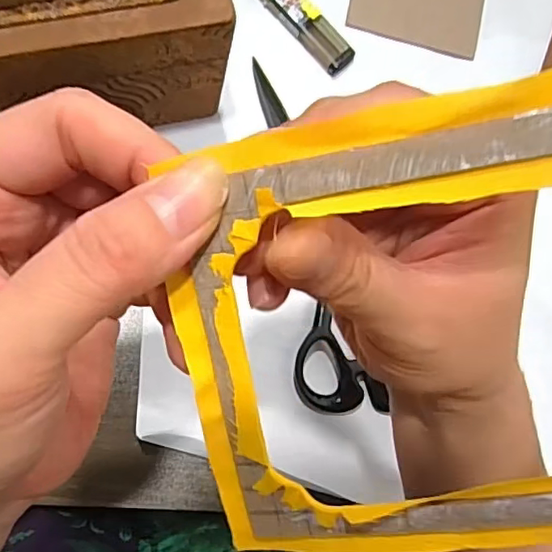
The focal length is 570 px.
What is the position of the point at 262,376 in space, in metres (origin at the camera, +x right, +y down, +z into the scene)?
(-0.011, 0.069, 0.370)

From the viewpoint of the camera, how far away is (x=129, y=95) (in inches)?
13.68

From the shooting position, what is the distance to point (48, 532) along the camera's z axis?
0.959ft

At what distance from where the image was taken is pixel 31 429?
0.122 meters

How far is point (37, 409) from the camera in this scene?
0.121 metres

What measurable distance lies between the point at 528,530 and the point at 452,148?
0.316 feet

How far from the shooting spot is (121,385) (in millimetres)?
351

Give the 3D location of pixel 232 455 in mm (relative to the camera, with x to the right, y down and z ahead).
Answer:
(-12, 49, 148)

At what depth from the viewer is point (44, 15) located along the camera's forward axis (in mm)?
298

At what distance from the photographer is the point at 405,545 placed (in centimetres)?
14.7

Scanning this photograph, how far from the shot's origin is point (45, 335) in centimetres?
11.2

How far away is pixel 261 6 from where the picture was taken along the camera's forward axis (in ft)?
1.424

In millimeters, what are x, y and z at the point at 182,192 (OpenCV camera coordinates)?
(-21, -17, 128)

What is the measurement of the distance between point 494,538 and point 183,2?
28.8 centimetres
